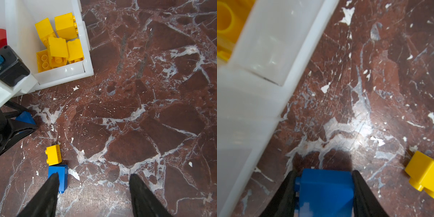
closer to fingertips, the containers at (62, 75) vs the loose blue lego at (62, 173) ... loose blue lego
the loose yellow lego at (53, 155) lateral side ... left
end effector to the loose yellow lego at (53, 155) axial (m) ... 0.105
